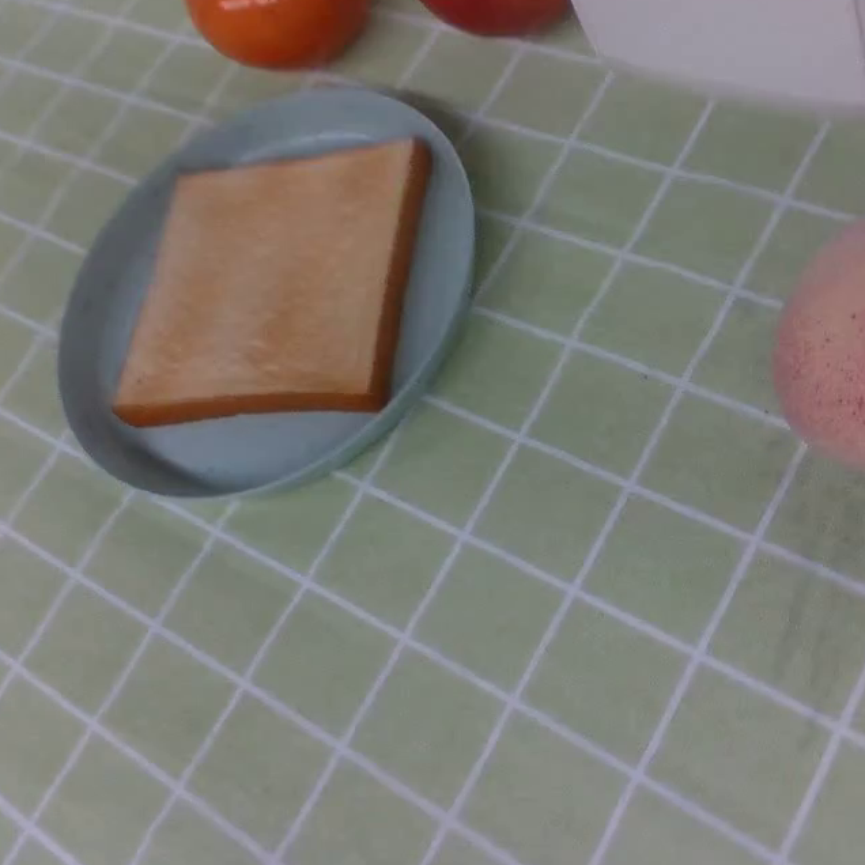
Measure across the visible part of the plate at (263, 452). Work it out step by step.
True size ~ 18.7 cm
Opposite edges: (84, 449), (455, 152)
Apparent size = sqrt((455 - 84)**2 + (449 - 152)**2) = 475 px
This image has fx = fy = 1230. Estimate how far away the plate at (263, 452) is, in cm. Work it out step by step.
Distance = focal length * true size / apparent size = 1230 * 18.7 / 475 = 48.4 cm
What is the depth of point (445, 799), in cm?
38.8
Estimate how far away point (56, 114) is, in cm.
62.0
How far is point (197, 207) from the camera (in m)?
0.524
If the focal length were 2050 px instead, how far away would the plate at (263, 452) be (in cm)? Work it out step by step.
Distance = focal length * true size / apparent size = 2050 * 18.7 / 475 = 80.7 cm
